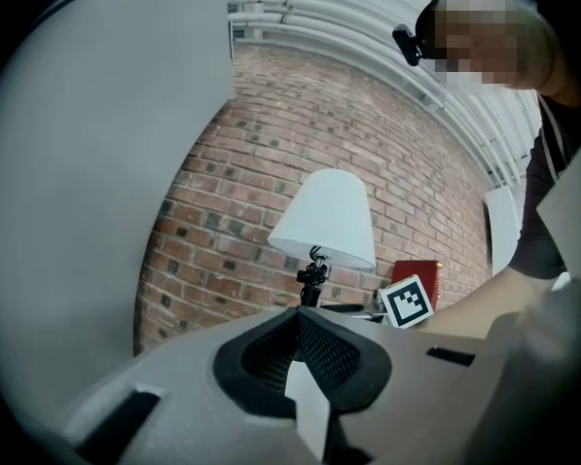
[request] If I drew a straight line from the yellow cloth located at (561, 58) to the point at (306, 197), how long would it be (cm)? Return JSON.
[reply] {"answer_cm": null}
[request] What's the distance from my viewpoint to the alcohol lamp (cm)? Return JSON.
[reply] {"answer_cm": null}
